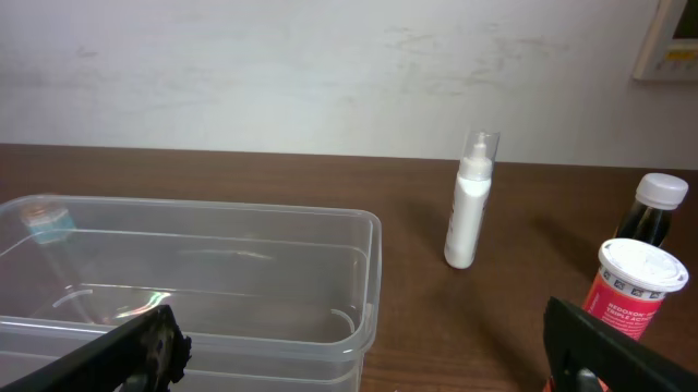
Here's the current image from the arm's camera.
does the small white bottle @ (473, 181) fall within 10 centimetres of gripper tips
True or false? false
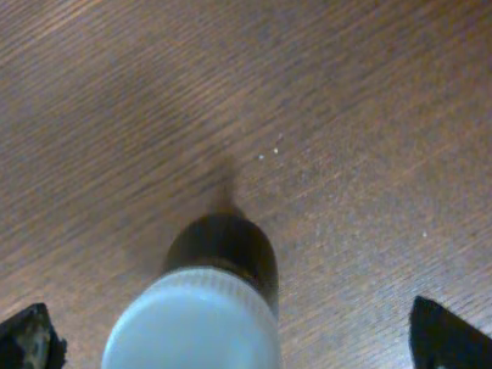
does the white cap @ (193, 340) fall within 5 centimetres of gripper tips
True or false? true
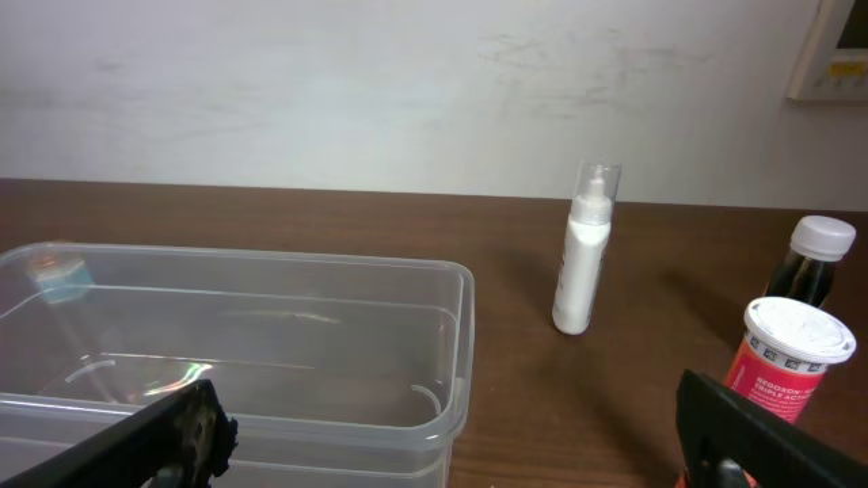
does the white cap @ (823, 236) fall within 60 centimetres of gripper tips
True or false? true
